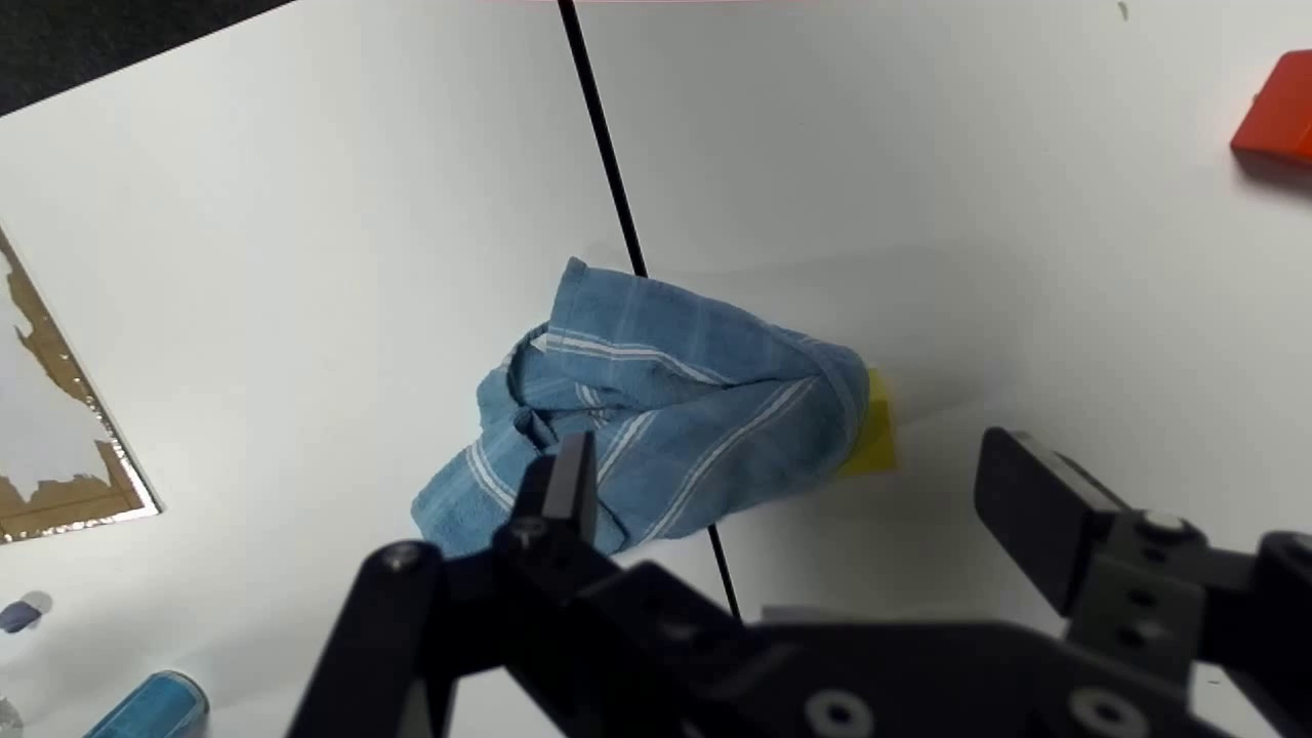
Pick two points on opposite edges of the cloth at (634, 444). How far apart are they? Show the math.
Real size ≈ 21.8 cm
Edges: (477, 391), (787, 496)
Apparent size = √((787 − 477)² + (496 − 391)²) = 327 px
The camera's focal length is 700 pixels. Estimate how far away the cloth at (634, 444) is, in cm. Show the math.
Depth = focal length × real size / apparent size = 700 × 21.8 / 327 = 46.7 cm
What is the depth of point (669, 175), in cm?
44.3
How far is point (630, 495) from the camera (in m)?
0.46
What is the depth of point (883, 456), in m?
0.43
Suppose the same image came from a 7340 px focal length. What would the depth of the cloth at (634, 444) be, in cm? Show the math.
Depth = focal length × real size / apparent size = 7340 × 21.8 / 327 = 489.3 cm
